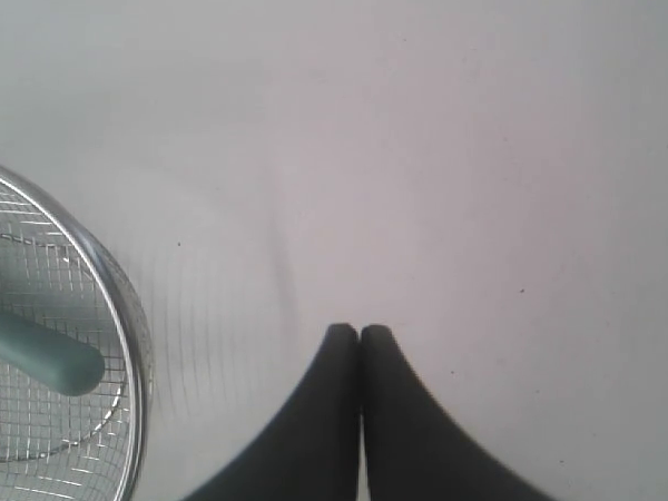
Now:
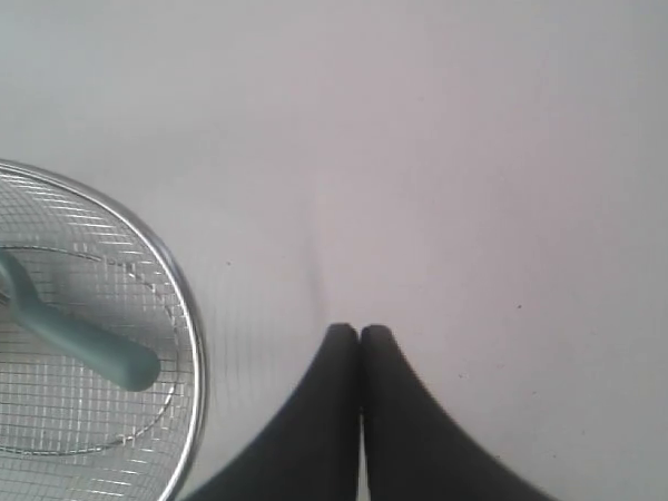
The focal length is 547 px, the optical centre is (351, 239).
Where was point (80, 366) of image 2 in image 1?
[12, 365]
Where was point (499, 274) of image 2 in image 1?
[498, 254]
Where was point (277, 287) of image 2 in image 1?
[237, 271]
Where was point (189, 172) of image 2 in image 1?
[127, 134]
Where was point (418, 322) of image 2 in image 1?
[402, 311]
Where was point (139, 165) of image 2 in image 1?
[67, 126]
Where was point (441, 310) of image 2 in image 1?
[429, 296]
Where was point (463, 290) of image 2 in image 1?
[456, 272]
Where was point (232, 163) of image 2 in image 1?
[177, 122]
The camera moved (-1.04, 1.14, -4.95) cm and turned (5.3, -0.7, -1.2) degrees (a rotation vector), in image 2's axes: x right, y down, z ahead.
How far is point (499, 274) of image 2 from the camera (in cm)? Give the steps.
In image 1: (498, 254)
Lens distortion: small
Without the rotation = (498, 254) rotated by (-5.3, 0.7, 1.2) degrees = (505, 308)
Disparity in y = 308 - 274 = 34 px
Pixels from centre = 308 - 239 = 69 px
Depth = (focal length * move down - pixels from centre * move ahead) / disparity = (547 * 1.14 - 69 * (-4.95)) / 34 = (623.58 - (-341.55)) / 34 = 965.13 / 34 = 28.4 cm
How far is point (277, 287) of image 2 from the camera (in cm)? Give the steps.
In image 1: (237, 271)
Lens distortion: small
Without the rotation = (237, 271) rotated by (-5.3, 0.7, 1.2) degrees = (242, 320)
Disparity in x = 242 - 277 = -35 px
Pixels from centre = 242 - 351 = -109 px
Depth = (focal length * move right - pixels from centre * move ahead) / disparity = (547 * (-1.04) - (-109) * (-4.95)) / (-35) = (-568.88 - 539.55) / (-35) = -1108.43 / (-35) = 31.7 cm
